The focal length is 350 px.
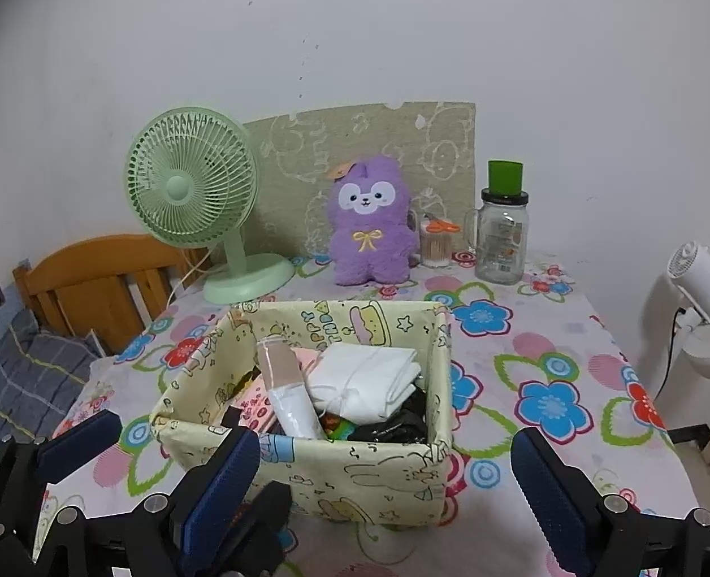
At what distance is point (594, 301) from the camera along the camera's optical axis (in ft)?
2.055

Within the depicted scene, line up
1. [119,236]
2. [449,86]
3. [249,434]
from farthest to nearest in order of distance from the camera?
1. [119,236]
2. [449,86]
3. [249,434]

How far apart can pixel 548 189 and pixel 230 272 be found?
1.950ft

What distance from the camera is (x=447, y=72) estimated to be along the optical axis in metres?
0.500

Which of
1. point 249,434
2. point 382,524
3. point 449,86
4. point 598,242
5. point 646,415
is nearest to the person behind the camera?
point 249,434

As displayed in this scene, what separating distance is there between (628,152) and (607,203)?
0.387 feet

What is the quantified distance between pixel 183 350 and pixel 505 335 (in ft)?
1.405

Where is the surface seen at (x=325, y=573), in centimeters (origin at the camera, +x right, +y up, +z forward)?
(-2.4, -18.7, 17.4)

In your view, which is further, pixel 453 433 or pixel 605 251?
pixel 605 251

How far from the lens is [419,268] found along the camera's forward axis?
1.903 ft

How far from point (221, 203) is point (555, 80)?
0.583 metres

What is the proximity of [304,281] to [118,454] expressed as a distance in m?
0.399

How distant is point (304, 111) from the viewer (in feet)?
1.873

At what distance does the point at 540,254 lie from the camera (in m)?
0.601

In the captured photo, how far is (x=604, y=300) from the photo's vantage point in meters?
0.620

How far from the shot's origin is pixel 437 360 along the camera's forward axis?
0.220 metres

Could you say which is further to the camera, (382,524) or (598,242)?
(598,242)

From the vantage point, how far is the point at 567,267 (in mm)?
609

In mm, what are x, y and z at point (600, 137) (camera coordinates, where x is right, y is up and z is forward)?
(439, 301, 485)

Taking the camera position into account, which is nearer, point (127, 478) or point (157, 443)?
point (127, 478)

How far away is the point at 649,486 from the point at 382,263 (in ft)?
1.476

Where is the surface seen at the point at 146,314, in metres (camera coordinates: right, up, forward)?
(-0.579, -0.052, 0.841)

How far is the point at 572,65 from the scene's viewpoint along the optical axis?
435 mm
